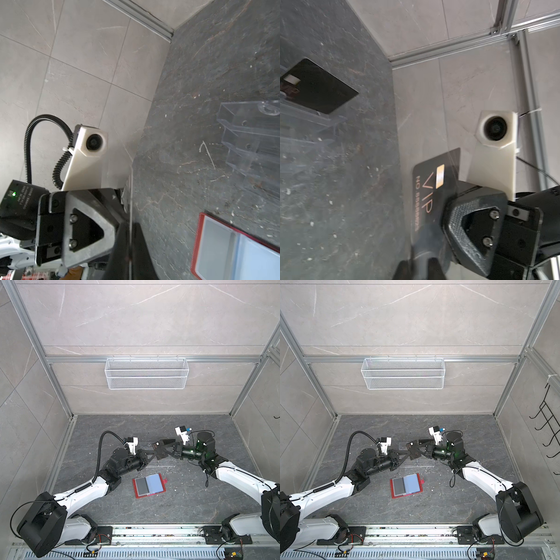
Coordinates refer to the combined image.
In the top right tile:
Question: Would the gripper still be short of the black VIP card at column 426, row 190 after advancing 5cm in the direction it points? (Y/N)
Answer: N

Question: The black VIP card at column 426, row 190: lateral and vertical shift needed to align the TCP? Use a full sentence.
Answer: The gripper is lined up with the black VIP card at column 426, row 190 once it moves 0.5cm right and 2.9cm up.

